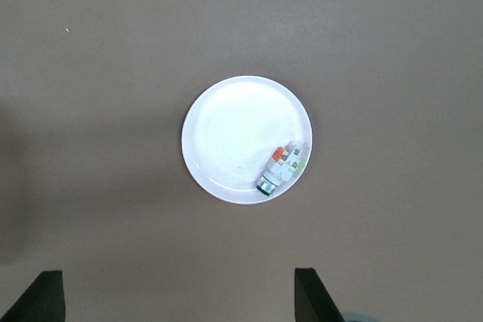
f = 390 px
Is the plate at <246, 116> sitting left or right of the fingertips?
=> right
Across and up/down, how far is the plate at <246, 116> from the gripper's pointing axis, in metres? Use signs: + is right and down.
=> (0.075, -0.038)
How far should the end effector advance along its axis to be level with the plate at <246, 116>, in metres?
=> 0.409
